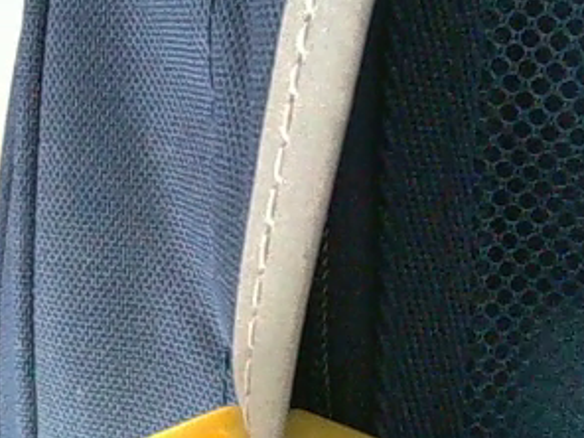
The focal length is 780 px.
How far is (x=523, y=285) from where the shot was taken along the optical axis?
0.099m

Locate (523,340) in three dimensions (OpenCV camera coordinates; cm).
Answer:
(2.9, 1.5, 10.0)

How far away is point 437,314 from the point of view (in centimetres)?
10.2

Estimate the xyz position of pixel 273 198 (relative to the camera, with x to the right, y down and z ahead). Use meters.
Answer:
(-0.002, -0.002, 0.072)

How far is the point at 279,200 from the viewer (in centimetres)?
7.2

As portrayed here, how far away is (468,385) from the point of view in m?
0.104

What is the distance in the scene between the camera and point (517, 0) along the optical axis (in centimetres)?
8.9

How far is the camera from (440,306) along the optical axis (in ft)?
0.333

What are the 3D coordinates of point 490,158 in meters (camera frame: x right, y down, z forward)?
(0.024, -0.007, 0.096)

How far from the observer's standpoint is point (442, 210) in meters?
0.099

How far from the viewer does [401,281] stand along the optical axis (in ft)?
0.328

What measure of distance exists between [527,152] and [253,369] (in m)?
0.043

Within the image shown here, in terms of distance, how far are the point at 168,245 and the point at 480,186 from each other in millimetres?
45

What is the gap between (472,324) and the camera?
102 millimetres

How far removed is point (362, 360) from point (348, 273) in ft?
0.040

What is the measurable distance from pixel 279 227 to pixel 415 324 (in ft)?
0.119

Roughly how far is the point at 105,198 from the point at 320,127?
6.0 cm
